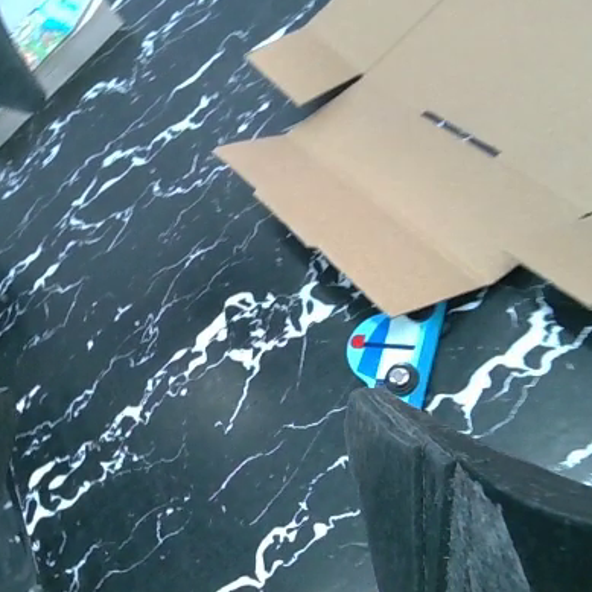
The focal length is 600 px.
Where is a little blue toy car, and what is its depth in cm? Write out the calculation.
Location: (391, 350)
Edges: (352, 335), (434, 356)
Size in the image = √((434 − 352)² + (356 − 335)²) = 85 px
Physical size ≈ 4.3 cm
Depth = focal length × physical size ÷ size in the image = 600 × 4.3 ÷ 85 = 30.4 cm
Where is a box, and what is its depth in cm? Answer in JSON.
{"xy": [70, 26], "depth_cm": 59.9}
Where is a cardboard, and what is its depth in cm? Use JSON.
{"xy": [509, 128], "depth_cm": 33.1}
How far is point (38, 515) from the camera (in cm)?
40.2
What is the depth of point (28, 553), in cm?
39.6
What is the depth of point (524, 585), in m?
0.07
